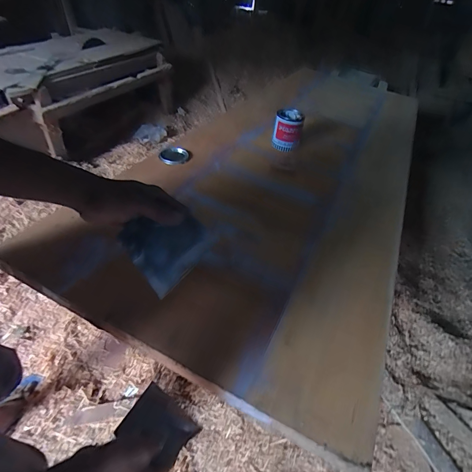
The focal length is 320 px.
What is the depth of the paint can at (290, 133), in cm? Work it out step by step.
Edges: (291, 108), (283, 152)
Actual size ≈ 17.1 cm
Apparent size = √((291 - 283)² + (152 - 108)²) = 45 px
Distance = focal length · actual size / apparent size = 320 · 17.1 / 45 = 121.6 cm
